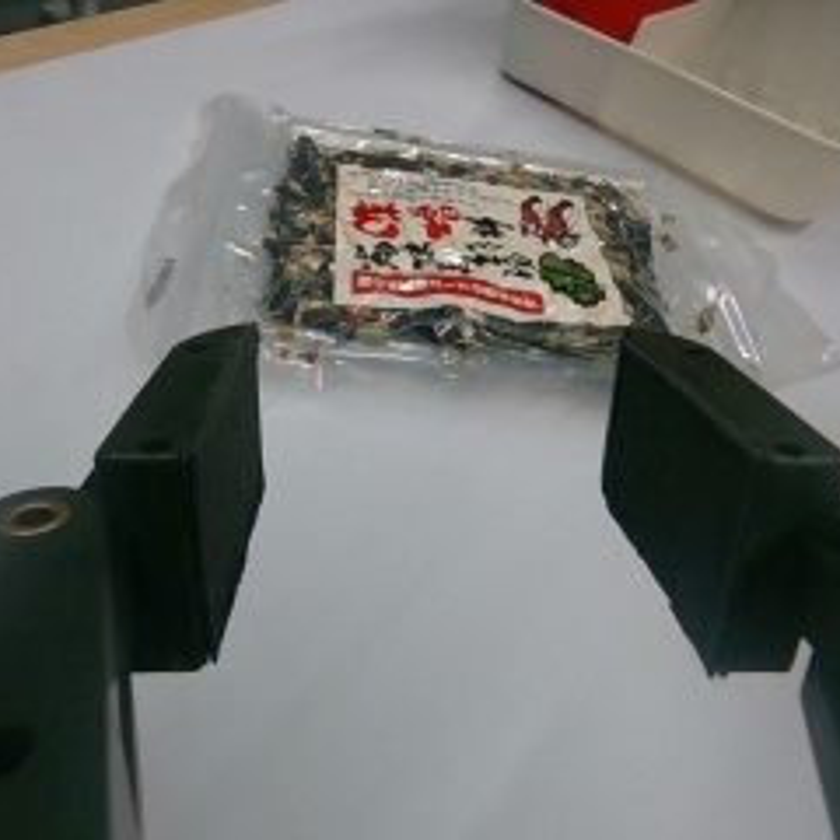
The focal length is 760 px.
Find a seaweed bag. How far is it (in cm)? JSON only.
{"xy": [407, 250], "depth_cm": 31.6}
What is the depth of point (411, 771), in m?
0.20
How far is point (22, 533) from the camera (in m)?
0.07
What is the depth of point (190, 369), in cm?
9.8
